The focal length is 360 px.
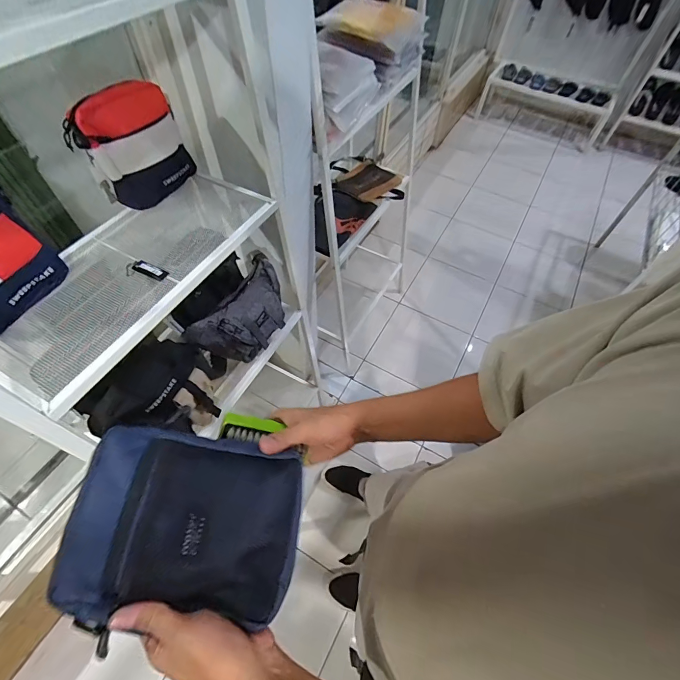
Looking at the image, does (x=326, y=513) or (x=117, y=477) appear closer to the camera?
(x=117, y=477)

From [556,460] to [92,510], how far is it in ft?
1.26

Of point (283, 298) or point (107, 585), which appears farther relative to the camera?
point (283, 298)

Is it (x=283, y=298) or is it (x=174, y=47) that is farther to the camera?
(x=283, y=298)

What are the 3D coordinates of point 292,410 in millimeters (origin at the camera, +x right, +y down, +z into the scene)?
(-59, 87, 446)

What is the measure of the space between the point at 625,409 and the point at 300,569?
130.0 centimetres

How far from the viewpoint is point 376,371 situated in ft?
5.54

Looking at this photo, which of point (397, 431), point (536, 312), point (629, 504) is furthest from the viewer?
point (536, 312)

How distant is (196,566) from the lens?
0.32 meters

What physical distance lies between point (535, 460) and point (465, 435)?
197 mm

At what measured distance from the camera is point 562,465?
233 millimetres

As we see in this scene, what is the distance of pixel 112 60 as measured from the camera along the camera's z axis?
2.237 feet

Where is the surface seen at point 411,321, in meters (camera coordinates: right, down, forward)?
(0.352, -0.090, 1.767)

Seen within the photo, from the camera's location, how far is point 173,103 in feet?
2.37

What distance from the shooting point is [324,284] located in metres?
1.71

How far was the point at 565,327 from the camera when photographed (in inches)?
14.44

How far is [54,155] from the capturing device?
0.92 meters

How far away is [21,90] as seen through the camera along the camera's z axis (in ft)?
2.60

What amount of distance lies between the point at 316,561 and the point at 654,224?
2.00 meters

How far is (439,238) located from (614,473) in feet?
7.08

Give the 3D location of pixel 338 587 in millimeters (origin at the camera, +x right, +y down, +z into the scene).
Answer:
(-6, 811, 1182)

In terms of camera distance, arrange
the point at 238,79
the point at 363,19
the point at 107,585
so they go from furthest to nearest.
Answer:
the point at 363,19 → the point at 238,79 → the point at 107,585

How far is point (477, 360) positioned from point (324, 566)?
1101 millimetres
